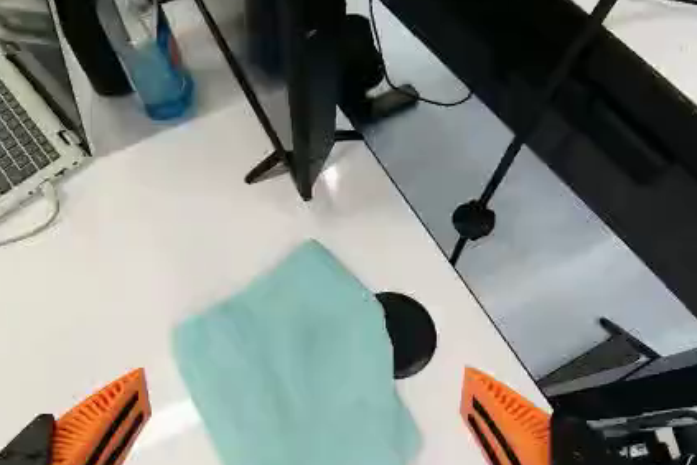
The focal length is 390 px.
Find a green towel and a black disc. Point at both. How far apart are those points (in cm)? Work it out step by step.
Green towel: at (285, 365), depth ≈ 37.9 cm
Black disc: at (409, 324), depth ≈ 40.0 cm
Offset in the image plane ≈ 13.1 cm
Depth offset = 40.0 - 37.9 = 2.1 cm
Straight-line distance = sqrt(offset in the image plane^2 + depth offset^2) = sqrt(13.1^2 + 2.1^2) = 13.3 cm
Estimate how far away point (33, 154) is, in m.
0.495
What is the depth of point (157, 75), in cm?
46.3
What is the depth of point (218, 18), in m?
0.446
